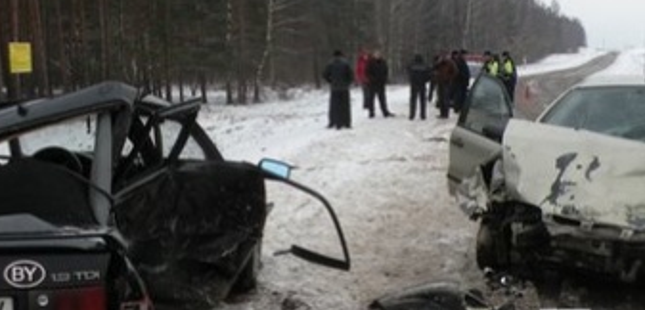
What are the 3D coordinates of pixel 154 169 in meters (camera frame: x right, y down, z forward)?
(-0.92, 0.08, 4.51)

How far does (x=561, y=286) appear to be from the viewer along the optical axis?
6.00 m

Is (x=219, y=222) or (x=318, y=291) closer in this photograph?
(x=219, y=222)

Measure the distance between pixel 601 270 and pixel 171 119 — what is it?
2.95 m

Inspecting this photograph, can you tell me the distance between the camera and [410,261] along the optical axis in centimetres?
691

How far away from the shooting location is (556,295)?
19.0 feet

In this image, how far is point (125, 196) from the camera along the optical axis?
4118 millimetres

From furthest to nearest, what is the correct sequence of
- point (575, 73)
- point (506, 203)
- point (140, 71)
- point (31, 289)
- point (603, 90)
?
point (575, 73), point (140, 71), point (603, 90), point (506, 203), point (31, 289)

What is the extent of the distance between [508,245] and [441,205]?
335 cm

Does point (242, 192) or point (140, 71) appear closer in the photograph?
point (242, 192)

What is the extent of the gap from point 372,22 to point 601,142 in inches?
2160

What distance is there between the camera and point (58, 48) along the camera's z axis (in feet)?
118

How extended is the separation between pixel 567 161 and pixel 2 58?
2998 cm

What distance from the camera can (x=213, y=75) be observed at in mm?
42929

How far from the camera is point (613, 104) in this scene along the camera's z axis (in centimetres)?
686

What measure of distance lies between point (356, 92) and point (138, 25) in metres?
10.7

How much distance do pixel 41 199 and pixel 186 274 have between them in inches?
63.8

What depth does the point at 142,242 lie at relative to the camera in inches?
172

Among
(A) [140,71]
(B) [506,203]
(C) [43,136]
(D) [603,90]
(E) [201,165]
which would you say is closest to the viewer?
(C) [43,136]

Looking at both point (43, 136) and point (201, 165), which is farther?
point (201, 165)

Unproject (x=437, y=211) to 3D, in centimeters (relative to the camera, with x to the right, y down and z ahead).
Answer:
(127, 62, 907)

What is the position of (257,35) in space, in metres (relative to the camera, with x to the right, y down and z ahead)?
(-3.20, -5.86, 40.71)

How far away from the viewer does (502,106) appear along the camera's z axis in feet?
25.1
